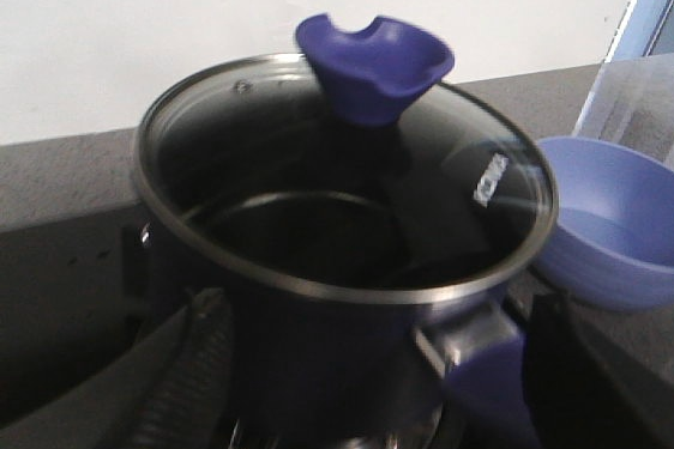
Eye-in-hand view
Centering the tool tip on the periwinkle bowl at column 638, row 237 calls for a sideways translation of 19.9cm to the right.
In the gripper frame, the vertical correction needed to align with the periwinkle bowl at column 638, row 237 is 14.0cm down.
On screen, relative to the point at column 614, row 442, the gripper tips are higher.
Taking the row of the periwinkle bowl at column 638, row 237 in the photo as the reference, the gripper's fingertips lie below it.
